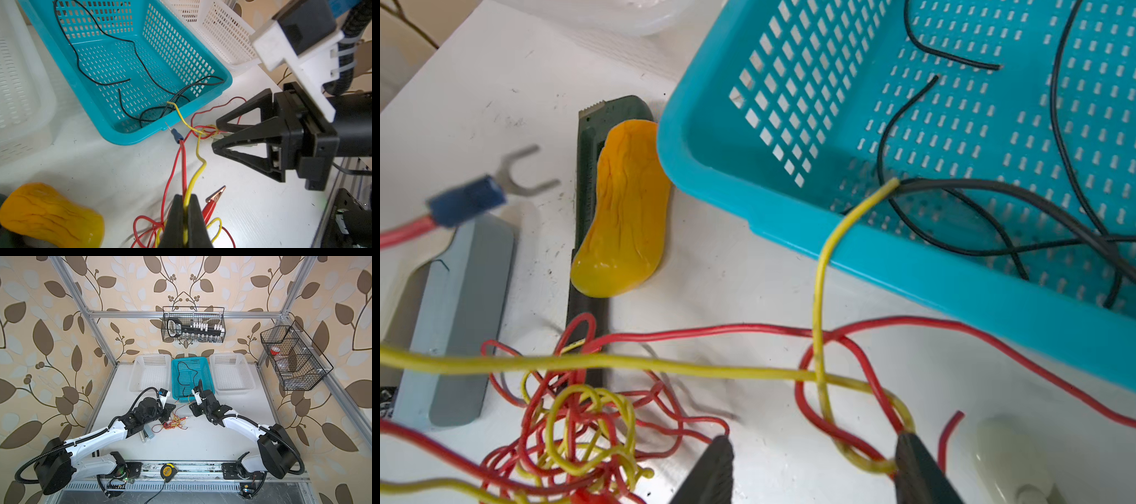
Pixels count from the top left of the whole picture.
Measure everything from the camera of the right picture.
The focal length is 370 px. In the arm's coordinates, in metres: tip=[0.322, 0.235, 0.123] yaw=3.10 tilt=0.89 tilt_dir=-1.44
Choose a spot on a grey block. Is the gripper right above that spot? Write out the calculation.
Grey block: pixel (455, 324)
Going straight down, the gripper lands at: (852, 433)
Gap right in the image: about -0.259 m
Gap up in the image: about 0.060 m
Image right, in the arm's axes = (cos(yaw), sin(yaw)) = (cos(3.10), sin(3.10)) = (-0.999, 0.042)
Image up, in the arm's axes = (-sin(yaw), cos(yaw)) = (-0.042, -0.999)
Move = gap right * image right + gap up * image up = -0.259 * (-0.999, 0.042) + 0.060 * (-0.042, -0.999) = (0.256, -0.071) m
New position = tip + move = (0.322, 0.235) + (0.256, -0.071) = (0.578, 0.164) m
Distance to move = sqrt(0.256^2 + (-0.071)^2) = 0.266 m
Lined up (within 0.02 m)? 0.266 >= 0.02, so no
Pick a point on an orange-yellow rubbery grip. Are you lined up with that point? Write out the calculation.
Orange-yellow rubbery grip: pixel (623, 210)
Going straight down, the gripper lands at: (852, 433)
Gap right in the image: about -0.135 m
Gap up in the image: about 0.118 m
Image right, in the arm's axes = (cos(yaw), sin(yaw)) = (cos(3.10), sin(3.10)) = (-0.999, 0.042)
Image up, in the arm's axes = (-sin(yaw), cos(yaw)) = (-0.042, -0.999)
Move = gap right * image right + gap up * image up = -0.135 * (-0.999, 0.042) + 0.118 * (-0.042, -0.999) = (0.130, -0.124) m
New position = tip + move = (0.322, 0.235) + (0.130, -0.124) = (0.452, 0.111) m
Distance to move = sqrt(0.130^2 + (-0.124)^2) = 0.180 m
Lined up (within 0.02 m)? 0.180 >= 0.02, so no
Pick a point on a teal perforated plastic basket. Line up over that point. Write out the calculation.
Teal perforated plastic basket: pixel (901, 266)
Going straight down, the gripper lands at: (852, 433)
Gap right in the image: about 0.027 m
Gap up in the image: about 0.048 m
Image right, in the arm's axes = (cos(yaw), sin(yaw)) = (cos(3.10), sin(3.10)) = (-0.999, 0.042)
Image up, in the arm's axes = (-sin(yaw), cos(yaw)) = (-0.042, -0.999)
Move = gap right * image right + gap up * image up = 0.027 * (-0.999, 0.042) + 0.048 * (-0.042, -0.999) = (-0.029, -0.047) m
New position = tip + move = (0.322, 0.235) + (-0.029, -0.047) = (0.293, 0.188) m
Distance to move = sqrt((-0.029)^2 + (-0.047)^2) = 0.055 m
Lined up before moving (within 0.02 m)? 0.055 >= 0.02, so no
